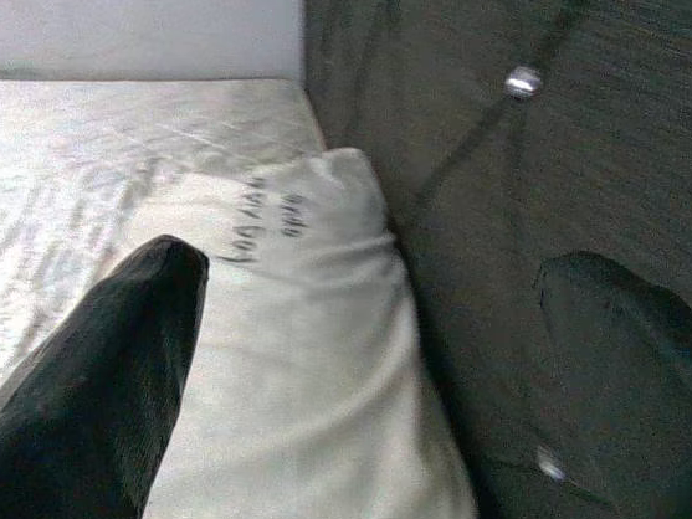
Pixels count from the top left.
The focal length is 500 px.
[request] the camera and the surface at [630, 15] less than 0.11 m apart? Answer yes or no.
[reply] no
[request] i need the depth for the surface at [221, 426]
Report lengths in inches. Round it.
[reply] 12 in
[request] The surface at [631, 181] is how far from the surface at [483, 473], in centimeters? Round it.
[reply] 24 cm
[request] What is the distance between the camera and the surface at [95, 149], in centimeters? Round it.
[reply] 95 cm
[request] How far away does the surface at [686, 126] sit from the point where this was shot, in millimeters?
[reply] 190 mm
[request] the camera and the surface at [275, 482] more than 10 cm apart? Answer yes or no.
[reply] yes
